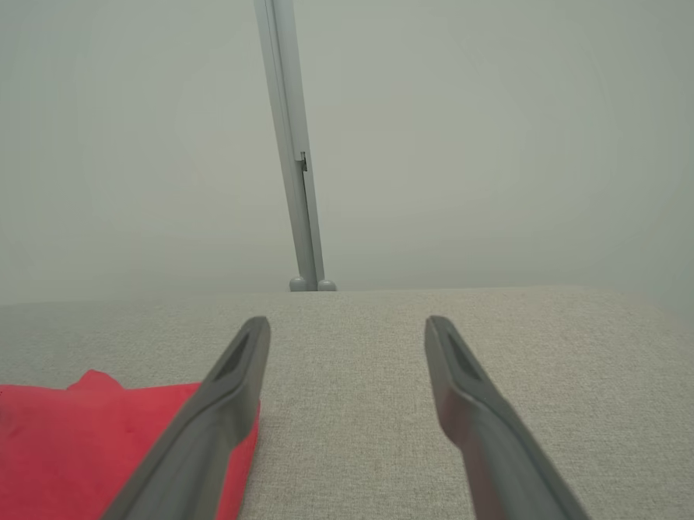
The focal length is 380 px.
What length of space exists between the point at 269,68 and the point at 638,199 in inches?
27.07

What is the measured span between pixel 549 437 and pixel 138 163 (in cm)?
83.8

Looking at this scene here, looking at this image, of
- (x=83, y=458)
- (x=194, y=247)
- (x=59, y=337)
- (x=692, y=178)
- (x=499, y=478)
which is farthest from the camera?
(x=194, y=247)

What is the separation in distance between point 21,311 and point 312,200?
509mm

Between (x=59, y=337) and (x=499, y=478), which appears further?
(x=59, y=337)

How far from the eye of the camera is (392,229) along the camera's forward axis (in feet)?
2.533

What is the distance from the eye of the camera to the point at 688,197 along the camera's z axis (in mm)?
674

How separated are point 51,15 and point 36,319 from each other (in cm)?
55.9

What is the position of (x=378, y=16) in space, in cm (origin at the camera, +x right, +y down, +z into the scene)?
(4.7, -38.1, 63.0)

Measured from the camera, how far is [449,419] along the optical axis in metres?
0.084

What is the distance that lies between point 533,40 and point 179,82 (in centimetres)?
60.1

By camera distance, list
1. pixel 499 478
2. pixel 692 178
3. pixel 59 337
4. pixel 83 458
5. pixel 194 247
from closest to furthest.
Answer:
pixel 499 478 → pixel 83 458 → pixel 59 337 → pixel 692 178 → pixel 194 247

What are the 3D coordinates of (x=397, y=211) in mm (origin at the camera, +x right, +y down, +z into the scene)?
(95, -95, 755)

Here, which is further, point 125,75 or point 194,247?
point 194,247

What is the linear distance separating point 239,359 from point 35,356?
0.468 m

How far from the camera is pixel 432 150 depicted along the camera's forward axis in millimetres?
702

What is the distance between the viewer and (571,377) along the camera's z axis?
0.330 meters

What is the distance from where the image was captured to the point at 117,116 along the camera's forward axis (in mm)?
752

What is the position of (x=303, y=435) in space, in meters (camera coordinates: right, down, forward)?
(-0.035, 0.134, 0.282)

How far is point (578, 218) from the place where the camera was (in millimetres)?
717

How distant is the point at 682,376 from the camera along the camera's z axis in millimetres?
329

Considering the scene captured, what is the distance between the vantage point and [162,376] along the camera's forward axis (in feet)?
1.181

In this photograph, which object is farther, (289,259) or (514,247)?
(289,259)
